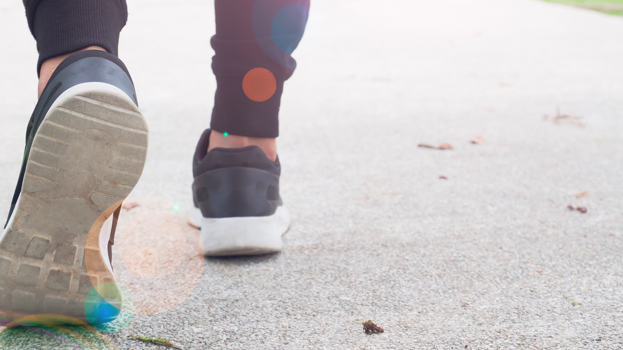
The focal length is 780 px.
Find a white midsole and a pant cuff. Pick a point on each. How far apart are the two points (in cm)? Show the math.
White midsole: at (242, 233), depth: about 82.8 cm
Pant cuff: at (78, 20), depth: about 67.6 cm
Offset in the image plane: about 24.7 cm
Depth offset = 82.8 - 67.6 = 15.2 cm
Straight-line distance = sqrt(offset in the image plane^2 + depth offset^2) = sqrt(24.7^2 + 15.2^2) = 29.0 cm
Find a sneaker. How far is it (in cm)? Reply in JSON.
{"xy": [70, 199], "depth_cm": 62.7}
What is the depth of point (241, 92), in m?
0.850
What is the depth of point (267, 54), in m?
0.844
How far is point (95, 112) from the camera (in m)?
0.615
